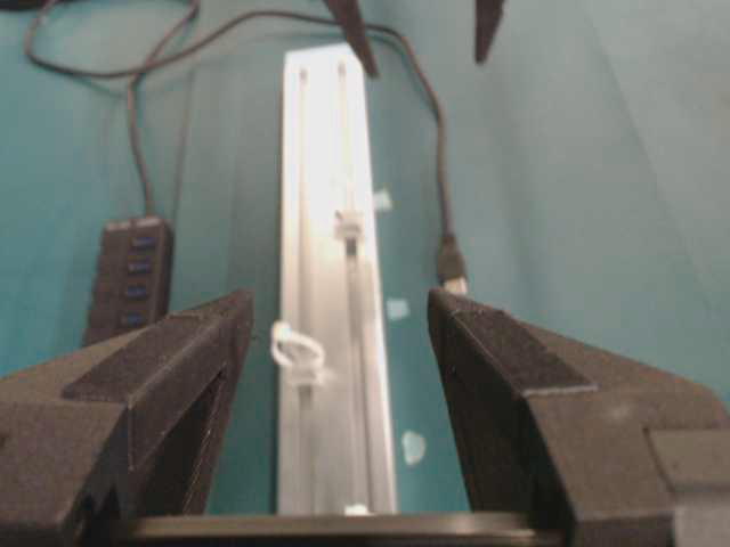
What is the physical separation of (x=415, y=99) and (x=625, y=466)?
516 mm

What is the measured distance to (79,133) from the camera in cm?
60.3

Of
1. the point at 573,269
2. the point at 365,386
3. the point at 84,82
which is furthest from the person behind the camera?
the point at 84,82

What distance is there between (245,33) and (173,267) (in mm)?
246

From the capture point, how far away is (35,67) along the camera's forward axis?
664 mm

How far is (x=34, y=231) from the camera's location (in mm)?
549

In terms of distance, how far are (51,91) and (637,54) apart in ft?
1.62

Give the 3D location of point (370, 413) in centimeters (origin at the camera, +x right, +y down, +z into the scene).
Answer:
(1.6, 7.9, 40.0)

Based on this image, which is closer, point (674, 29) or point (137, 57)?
point (674, 29)

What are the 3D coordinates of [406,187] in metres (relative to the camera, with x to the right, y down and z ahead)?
(0.046, -0.059, 0.516)

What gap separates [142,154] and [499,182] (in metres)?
0.28

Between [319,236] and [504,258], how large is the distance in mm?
121

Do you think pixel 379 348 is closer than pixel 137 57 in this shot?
Yes

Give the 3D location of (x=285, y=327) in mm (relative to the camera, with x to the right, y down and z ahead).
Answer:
(-29, 30, 379)

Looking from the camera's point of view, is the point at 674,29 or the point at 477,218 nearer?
the point at 477,218

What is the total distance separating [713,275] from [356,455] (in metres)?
0.25

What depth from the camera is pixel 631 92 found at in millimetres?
541

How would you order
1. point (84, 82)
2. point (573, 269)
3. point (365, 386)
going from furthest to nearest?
point (84, 82)
point (573, 269)
point (365, 386)

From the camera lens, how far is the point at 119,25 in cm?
68.0

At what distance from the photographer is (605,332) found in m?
0.43

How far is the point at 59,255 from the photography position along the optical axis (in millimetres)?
531

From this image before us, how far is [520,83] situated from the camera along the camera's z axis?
1.835ft

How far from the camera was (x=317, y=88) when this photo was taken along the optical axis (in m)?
0.56
